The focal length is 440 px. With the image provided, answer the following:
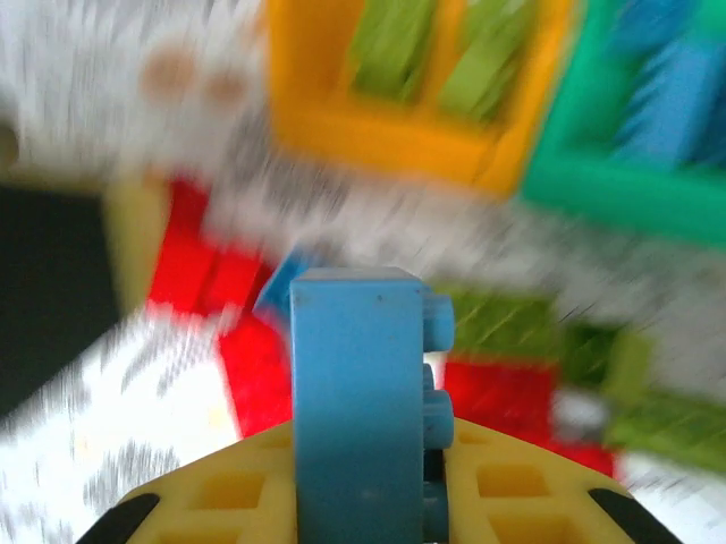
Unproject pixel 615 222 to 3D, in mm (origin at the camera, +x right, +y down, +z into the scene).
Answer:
(107, -21, 190)

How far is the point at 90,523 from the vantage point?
229 millimetres

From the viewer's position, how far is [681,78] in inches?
7.54

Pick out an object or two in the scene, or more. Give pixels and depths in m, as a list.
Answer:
- blue brick (357, 374): 0.066 m

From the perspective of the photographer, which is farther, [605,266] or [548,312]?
[605,266]

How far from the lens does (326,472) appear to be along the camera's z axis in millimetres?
67

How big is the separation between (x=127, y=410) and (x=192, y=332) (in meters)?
0.054

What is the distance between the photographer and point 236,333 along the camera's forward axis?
216 mm

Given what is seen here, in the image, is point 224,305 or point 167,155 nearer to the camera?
point 224,305

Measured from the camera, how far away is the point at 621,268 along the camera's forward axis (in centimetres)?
21.4

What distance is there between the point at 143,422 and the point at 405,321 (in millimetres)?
223

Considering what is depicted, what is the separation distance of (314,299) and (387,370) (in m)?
0.015

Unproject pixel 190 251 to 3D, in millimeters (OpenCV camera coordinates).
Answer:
(-86, -10, 215)

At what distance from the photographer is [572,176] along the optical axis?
0.183 m

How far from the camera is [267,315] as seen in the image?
0.214 m

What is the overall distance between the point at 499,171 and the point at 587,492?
0.502ft

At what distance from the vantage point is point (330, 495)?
0.067m

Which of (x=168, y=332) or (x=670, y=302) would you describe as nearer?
(x=670, y=302)
